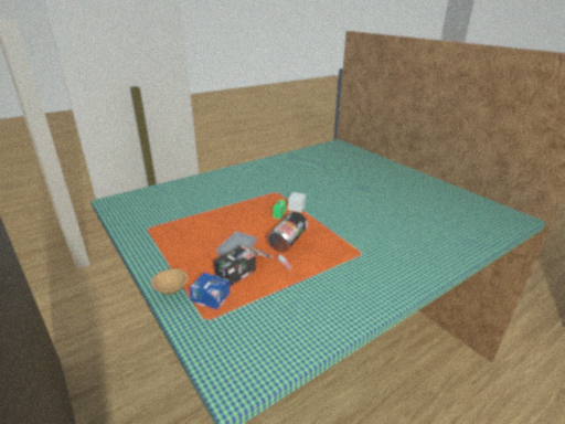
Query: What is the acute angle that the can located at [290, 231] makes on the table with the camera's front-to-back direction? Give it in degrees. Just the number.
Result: 26
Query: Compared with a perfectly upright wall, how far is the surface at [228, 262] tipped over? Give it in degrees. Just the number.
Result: 89
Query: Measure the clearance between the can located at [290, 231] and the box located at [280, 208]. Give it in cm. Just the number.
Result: 6
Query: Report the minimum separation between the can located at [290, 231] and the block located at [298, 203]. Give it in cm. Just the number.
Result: 10
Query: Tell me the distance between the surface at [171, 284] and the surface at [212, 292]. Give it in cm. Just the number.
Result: 13
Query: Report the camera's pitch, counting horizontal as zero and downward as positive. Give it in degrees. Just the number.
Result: 30
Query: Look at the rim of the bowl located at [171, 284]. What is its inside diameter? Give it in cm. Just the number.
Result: 7
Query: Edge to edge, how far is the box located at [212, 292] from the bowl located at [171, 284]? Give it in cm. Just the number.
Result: 2
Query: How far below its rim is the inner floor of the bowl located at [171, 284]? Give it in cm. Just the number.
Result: 2
